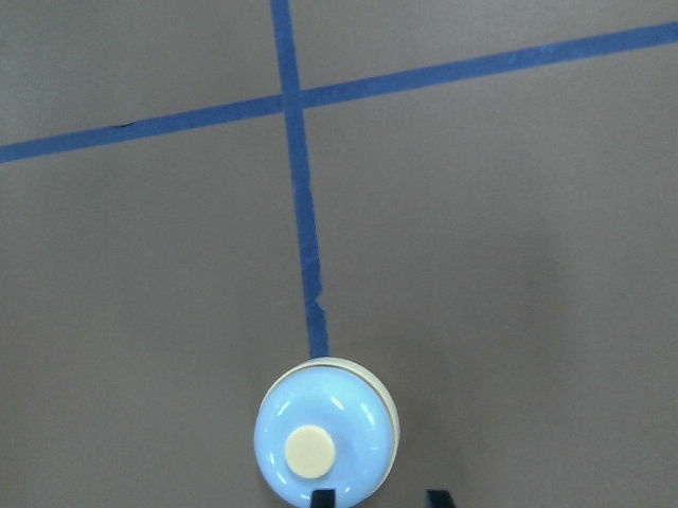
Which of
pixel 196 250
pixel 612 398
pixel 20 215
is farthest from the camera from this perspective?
pixel 20 215

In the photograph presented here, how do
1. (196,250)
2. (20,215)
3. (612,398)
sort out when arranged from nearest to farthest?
1. (612,398)
2. (196,250)
3. (20,215)

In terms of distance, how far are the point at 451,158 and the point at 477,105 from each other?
0.028 metres

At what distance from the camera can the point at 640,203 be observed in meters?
0.219

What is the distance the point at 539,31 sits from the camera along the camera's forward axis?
0.233 meters

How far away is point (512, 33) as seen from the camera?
0.771ft

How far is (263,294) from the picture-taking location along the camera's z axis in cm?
24.6

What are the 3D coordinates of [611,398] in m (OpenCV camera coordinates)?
(0.120, 0.064, 0.214)

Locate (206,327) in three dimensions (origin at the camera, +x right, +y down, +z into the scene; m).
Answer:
(-0.068, 0.039, 0.250)

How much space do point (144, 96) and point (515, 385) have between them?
240 millimetres

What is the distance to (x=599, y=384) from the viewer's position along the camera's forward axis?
21.5cm

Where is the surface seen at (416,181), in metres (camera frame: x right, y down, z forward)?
(0.038, -0.034, 0.237)

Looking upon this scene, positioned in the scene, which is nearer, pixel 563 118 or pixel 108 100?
pixel 563 118

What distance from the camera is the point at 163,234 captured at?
25.9 centimetres

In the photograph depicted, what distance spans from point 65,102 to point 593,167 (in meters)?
0.279

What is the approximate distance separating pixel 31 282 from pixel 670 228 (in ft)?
1.061

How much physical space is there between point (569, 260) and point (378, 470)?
0.409 feet

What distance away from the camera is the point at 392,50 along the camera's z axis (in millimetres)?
245

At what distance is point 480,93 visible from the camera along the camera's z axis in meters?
0.235

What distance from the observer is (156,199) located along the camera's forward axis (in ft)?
0.856

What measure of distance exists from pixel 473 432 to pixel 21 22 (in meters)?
0.335

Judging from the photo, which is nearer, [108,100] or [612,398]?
[612,398]

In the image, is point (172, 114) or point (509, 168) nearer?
point (509, 168)
